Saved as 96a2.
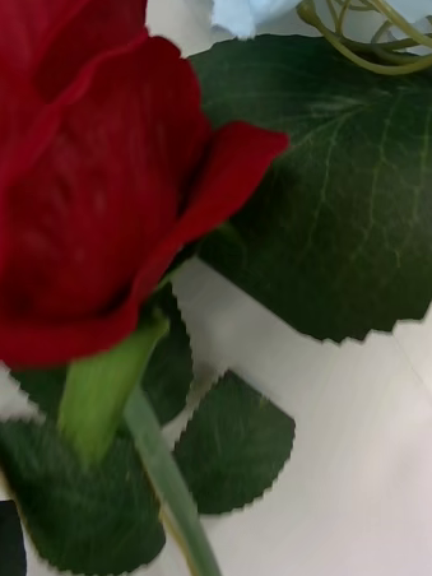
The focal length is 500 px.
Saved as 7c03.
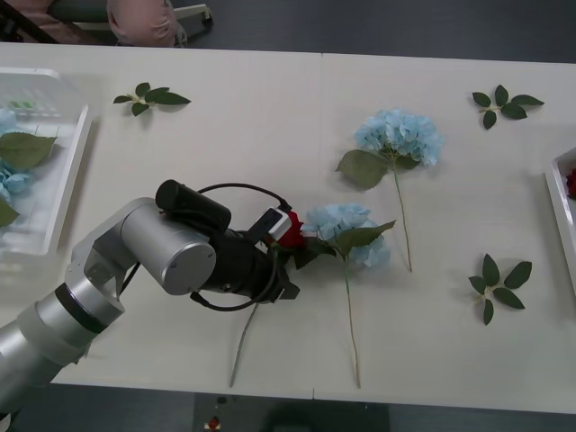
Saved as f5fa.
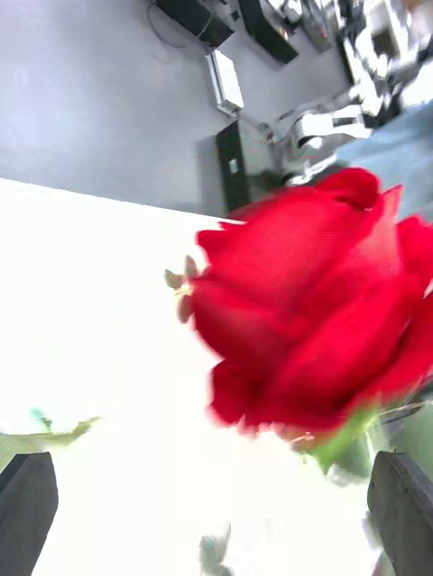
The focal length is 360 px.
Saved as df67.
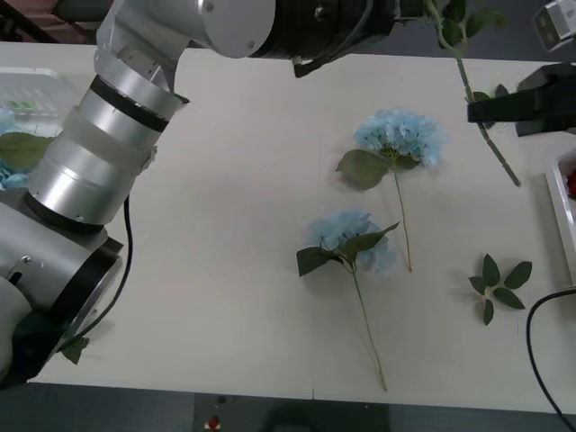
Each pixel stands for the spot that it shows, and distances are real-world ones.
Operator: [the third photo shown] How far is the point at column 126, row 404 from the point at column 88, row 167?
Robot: Roughly 1273 millimeters
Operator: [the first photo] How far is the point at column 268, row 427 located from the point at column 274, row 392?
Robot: Roughly 15 millimeters
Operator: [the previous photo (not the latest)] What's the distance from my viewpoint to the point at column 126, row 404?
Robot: Roughly 441 millimeters
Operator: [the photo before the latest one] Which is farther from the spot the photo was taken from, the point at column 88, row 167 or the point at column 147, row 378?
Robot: The point at column 88, row 167
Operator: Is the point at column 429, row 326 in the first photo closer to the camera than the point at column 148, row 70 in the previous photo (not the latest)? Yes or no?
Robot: Yes
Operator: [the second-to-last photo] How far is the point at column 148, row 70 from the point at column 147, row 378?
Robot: Roughly 1966 millimeters
